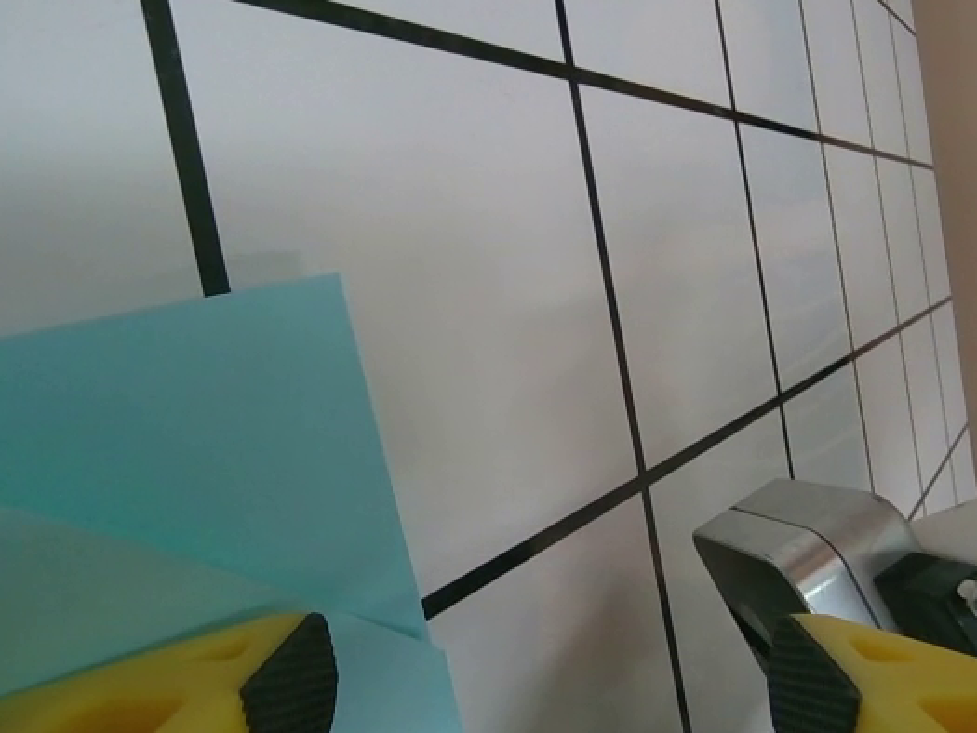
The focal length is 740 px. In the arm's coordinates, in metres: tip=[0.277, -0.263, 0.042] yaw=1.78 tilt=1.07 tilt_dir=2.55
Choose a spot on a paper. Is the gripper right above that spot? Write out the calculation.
Paper: at (153, 432)
Going straight down, the gripper lands at: (385, 627)
Gap right in the image ≈ -0.037 m
Gap up in the image ≈ 0.026 m
Image right, in the arm's axes = (cos(yaw), sin(yaw)) = (cos(1.78), sin(1.78)) = (-0.208, 0.978)
Image up, in the arm's axes = (-sin(yaw), cos(yaw)) = (-0.978, -0.208)
Move = gap right × image right + gap up × image up = -0.037 × (-0.208, 0.978) + 0.026 × (-0.978, -0.208) = (-0.018, -0.042) m
Goal = tip + move = (0.277, -0.263) + (-0.018, -0.042) = (0.259, -0.305) m
Distance to move = √((-0.018)² + (-0.042)²) = 0.046 m
Lined up (within 0.02 m)? 0.046 ≥ 0.02, so no
